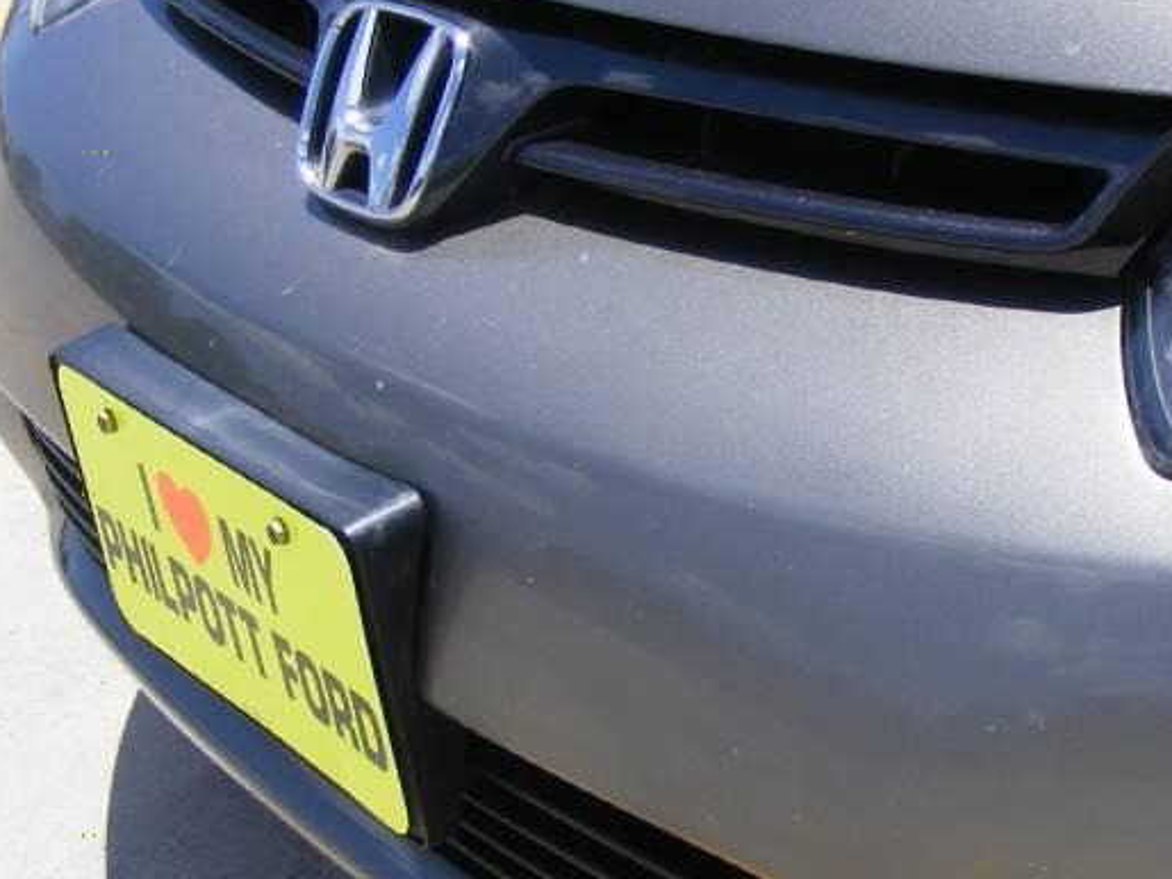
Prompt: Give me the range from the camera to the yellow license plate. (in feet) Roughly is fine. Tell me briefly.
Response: 5 ft from the camera.

